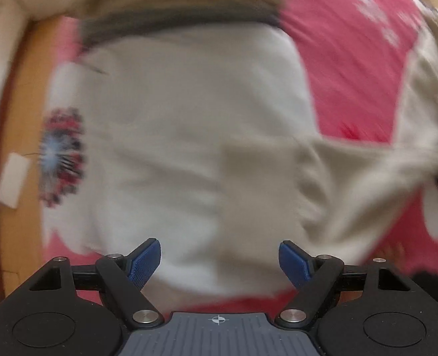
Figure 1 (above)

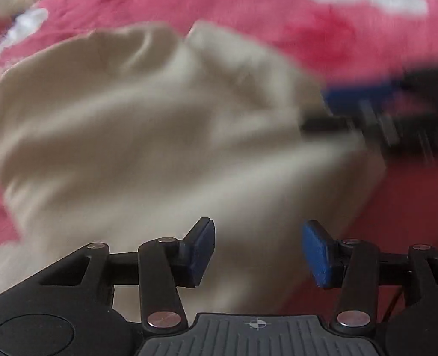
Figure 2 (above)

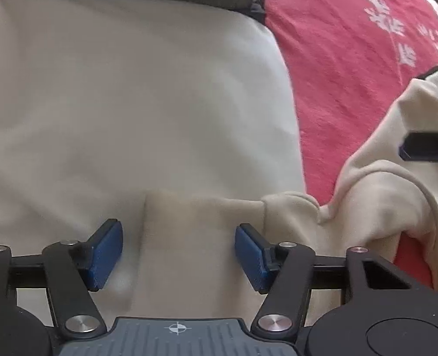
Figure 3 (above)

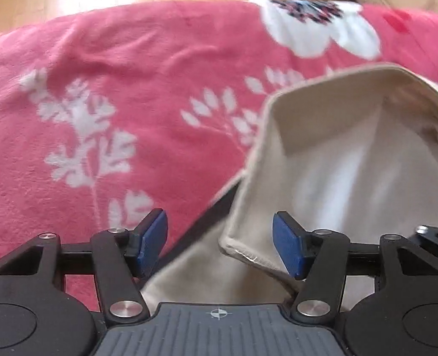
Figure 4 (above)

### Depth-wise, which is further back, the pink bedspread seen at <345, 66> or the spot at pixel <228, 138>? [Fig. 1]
pink bedspread seen at <345, 66>

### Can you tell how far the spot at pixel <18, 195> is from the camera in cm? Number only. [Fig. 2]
20.4

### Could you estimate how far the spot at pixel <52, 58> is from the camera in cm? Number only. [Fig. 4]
25.1

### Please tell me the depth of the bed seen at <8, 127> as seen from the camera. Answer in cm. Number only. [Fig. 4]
22.8

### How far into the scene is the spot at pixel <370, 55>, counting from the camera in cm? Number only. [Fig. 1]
31.0

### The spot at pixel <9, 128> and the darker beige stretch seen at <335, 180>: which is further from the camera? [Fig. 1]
spot at pixel <9, 128>

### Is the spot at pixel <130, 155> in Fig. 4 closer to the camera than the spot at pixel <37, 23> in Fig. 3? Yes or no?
no

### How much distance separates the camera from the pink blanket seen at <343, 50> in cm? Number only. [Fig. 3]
31.9

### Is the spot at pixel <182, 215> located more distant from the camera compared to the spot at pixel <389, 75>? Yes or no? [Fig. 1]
no

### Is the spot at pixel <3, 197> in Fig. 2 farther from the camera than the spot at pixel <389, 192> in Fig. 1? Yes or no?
no

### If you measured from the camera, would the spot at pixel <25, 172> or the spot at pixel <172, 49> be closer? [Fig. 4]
spot at pixel <25, 172>

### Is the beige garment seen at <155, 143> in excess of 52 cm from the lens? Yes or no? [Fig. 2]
no

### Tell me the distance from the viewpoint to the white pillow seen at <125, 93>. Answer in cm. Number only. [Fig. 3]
16.8

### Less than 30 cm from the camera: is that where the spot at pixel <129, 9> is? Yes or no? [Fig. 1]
yes

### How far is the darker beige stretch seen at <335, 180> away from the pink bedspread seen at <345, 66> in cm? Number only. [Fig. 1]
18.1

